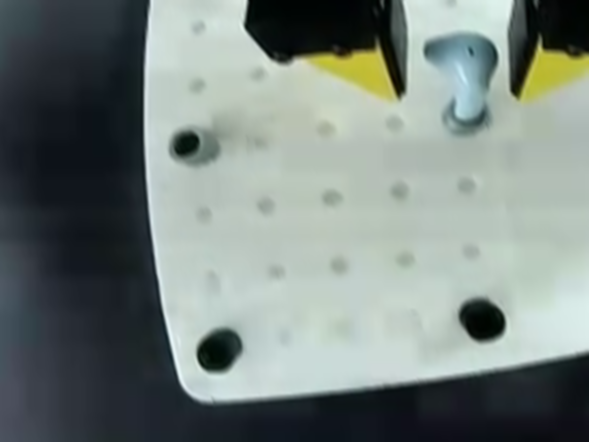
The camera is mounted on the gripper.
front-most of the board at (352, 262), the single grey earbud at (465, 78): single grey earbud
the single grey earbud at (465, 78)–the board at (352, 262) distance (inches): 2.5
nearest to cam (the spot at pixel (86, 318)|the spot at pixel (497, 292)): spot at pixel (497, 292)
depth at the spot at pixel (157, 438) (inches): 6.1
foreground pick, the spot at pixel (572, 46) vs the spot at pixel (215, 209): spot at pixel (572, 46)
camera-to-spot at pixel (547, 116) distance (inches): 4.8
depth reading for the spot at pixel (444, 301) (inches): 5.1
